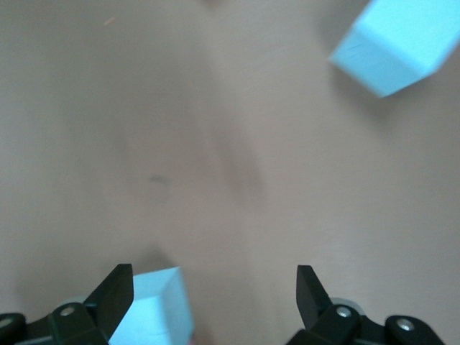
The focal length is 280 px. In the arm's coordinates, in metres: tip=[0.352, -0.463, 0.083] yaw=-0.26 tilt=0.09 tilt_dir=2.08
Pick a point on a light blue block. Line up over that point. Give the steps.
Light blue block: pixel (398, 42)
Going straight down, the gripper lands at: (228, 240)
Error right in the image ≈ 0.122 m
Error up in the image ≈ 0.147 m
Image right, in the arm's axes = (cos(yaw), sin(yaw)) = (cos(-0.26), sin(-0.26)) = (0.966, -0.257)
Image up, in the arm's axes = (-sin(yaw), cos(yaw)) = (0.257, 0.966)
Move = error right × image right + error up × image up = 0.122 × (0.966, -0.257) + 0.147 × (0.257, 0.966) = (0.156, 0.111) m
New position = tip + move = (0.352, -0.463) + (0.156, 0.111) = (0.508, -0.352) m
Distance to move = √(0.156² + 0.111²) = 0.191 m
Lined up before moving (within 0.02 m)? 0.191 ≥ 0.02, so no
